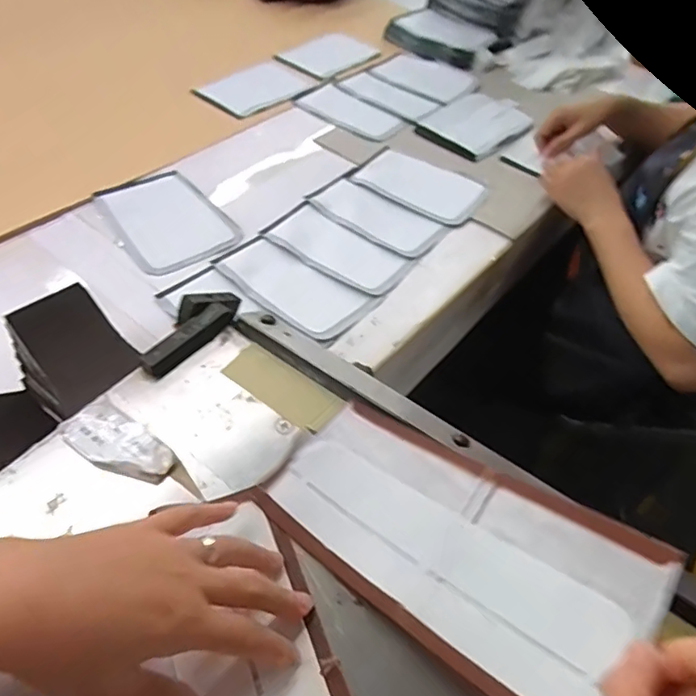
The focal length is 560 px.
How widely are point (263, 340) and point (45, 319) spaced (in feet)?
0.75

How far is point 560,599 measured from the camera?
0.29 metres

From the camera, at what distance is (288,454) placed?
38.4cm

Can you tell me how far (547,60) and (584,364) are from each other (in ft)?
2.05

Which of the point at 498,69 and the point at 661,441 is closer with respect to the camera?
the point at 661,441

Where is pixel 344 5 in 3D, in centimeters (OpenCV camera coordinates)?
(-0.8, -72.5, 117.6)

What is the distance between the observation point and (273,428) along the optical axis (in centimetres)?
40.0

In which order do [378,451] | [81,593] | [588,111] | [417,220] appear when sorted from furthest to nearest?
[588,111] > [417,220] > [378,451] > [81,593]

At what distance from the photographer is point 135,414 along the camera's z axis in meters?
0.40

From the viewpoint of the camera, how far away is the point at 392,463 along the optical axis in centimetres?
37.1

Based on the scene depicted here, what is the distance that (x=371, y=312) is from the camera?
2.104 ft

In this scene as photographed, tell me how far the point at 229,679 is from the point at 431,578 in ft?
0.40

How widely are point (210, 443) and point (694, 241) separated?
51.2 centimetres

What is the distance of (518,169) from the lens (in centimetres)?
85.6

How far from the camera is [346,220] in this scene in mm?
735

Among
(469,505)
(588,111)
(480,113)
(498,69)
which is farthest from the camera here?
(498,69)

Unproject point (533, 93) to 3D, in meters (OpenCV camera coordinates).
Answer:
(0.342, -0.470, 1.026)

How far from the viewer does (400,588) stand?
1.053 ft

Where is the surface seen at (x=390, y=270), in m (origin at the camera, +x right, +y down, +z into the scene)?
(0.053, -0.097, 0.690)

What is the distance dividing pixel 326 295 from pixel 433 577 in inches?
15.44

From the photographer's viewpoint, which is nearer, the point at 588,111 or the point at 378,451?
the point at 378,451

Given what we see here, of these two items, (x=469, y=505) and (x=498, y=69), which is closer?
(x=469, y=505)

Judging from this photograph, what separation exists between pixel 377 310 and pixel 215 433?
300 mm
